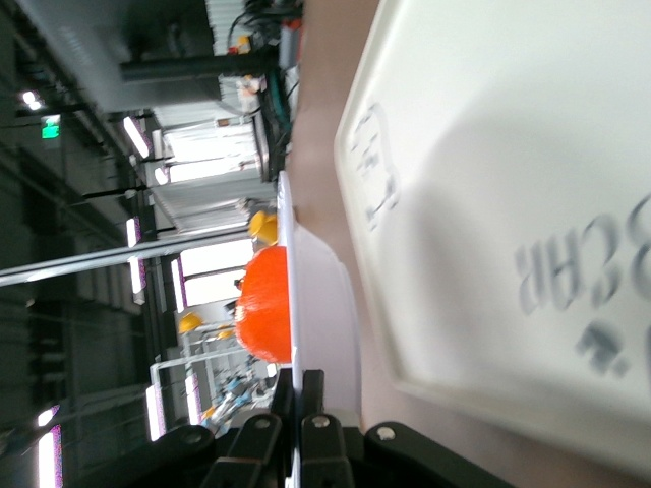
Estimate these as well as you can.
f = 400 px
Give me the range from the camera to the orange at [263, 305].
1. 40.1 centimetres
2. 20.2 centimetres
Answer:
2
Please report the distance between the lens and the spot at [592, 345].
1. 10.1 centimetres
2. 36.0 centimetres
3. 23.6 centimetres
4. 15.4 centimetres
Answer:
4
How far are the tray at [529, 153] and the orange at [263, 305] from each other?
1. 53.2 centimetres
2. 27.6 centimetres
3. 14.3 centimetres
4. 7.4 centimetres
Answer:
3
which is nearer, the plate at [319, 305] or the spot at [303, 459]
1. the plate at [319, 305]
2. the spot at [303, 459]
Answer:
2
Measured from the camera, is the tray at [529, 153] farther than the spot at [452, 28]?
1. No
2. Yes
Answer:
1
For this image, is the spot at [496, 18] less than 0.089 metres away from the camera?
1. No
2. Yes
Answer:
1
